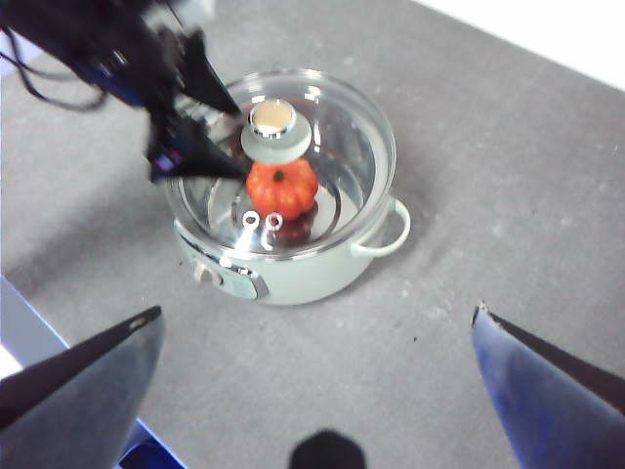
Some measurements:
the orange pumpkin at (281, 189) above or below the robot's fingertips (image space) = above
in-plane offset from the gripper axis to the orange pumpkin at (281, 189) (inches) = left 1.6 and down 2.2
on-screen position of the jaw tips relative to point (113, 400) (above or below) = above
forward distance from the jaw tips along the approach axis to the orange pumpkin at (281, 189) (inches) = 13.6
